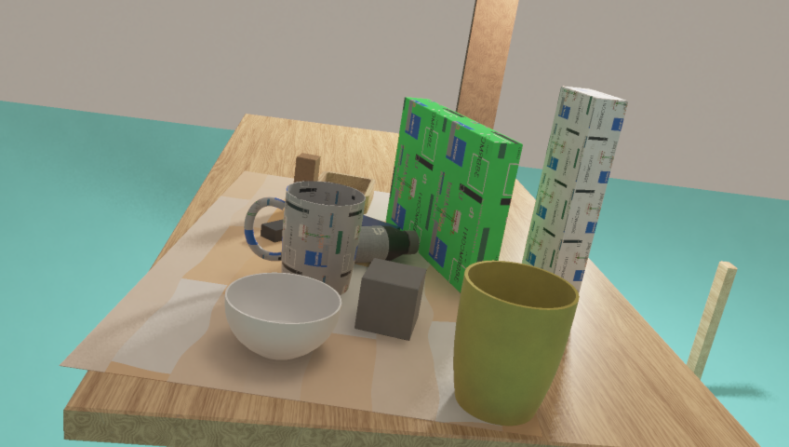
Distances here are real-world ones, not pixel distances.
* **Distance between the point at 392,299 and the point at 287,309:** 10 cm
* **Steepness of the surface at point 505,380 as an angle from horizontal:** 83 deg
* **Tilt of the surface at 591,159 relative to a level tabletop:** 90 deg
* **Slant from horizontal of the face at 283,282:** 85 deg
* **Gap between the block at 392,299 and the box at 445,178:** 9 cm
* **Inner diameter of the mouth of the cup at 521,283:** 9 cm
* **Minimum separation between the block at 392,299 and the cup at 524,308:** 7 cm
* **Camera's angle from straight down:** 71 deg
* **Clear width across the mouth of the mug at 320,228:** 8 cm
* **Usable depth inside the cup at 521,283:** 11 cm
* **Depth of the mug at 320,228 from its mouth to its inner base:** 10 cm
